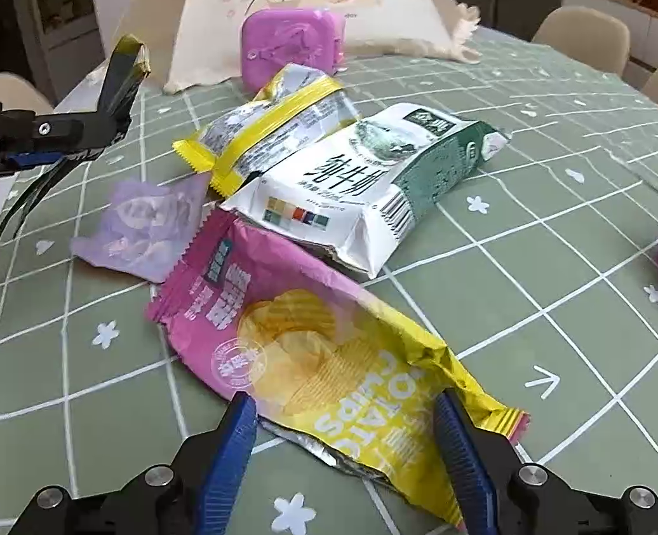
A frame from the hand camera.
Q1. Which is closer to the camera if you compare the spot at (411, 159) and the spot at (288, 47)?
A1. The spot at (411, 159) sits closer.

Q2. From the camera's point of view, which is nearer: the spot at (209, 157) or the spot at (563, 500)?
A2. The spot at (563, 500) is nearer the lens.

Q3. Find the depth of the spot at (232, 88). Give it in millimeters. Roughly is fine.
A3. It's about 377 mm away.

Q4. How far apart, point to point, are the spot at (383, 100) and the spot at (563, 500)? Give it in millimeters. Roughly is fine.
A4. Just about 327 mm.

Q5. What's the distance to the spot at (130, 340) from the camera position? Give it in millimeters. Roughly is fine.
A5. Its depth is about 150 mm.

Q6. For this image, determine the depth of the spot at (383, 100). Give it in millimeters. Roughly is fine.
A6. Roughly 322 mm.

Q7. how far the spot at (411, 159) from the spot at (209, 157)
Give it in millimeters. Roughly is fine.
A7. Estimated: 121 mm.

